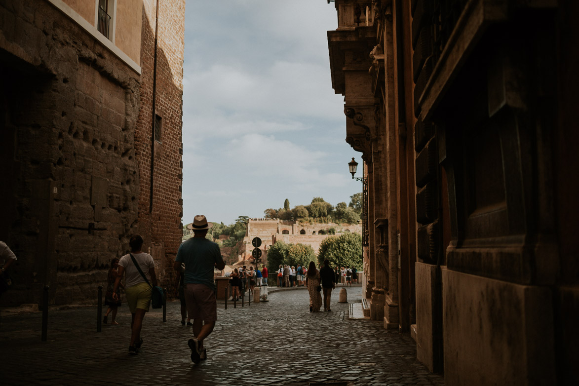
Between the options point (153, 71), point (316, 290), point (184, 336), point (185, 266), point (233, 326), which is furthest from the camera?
point (153, 71)

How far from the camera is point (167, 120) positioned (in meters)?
21.6

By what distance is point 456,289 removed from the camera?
165 inches

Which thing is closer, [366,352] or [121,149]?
[366,352]

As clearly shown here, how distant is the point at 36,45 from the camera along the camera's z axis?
41.9 ft

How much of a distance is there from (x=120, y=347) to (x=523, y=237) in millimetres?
6520

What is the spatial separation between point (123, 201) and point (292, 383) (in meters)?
13.3

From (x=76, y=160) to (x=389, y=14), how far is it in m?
8.90

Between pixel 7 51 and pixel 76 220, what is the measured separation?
187 inches

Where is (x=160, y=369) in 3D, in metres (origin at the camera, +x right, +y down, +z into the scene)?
(-1.45, 1.98, 6.12)

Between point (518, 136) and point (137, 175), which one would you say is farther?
point (137, 175)

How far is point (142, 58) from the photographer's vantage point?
62.7 ft

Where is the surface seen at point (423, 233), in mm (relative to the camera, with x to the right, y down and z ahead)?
(1535, 466, 6266)

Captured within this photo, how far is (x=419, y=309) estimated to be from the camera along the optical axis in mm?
6172

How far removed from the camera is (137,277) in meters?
7.46

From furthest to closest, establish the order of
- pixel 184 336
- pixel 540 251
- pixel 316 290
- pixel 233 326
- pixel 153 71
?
pixel 153 71 → pixel 316 290 → pixel 233 326 → pixel 184 336 → pixel 540 251

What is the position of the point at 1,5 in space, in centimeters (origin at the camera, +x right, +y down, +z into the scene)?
(-607, -395, 1155)

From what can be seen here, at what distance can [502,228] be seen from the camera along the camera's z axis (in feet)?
11.4

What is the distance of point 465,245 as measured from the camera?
439 cm

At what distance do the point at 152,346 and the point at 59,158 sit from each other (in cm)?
759

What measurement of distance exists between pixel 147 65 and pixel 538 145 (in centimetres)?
1839

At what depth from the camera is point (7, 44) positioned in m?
11.7

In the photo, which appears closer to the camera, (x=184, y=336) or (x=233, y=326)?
(x=184, y=336)
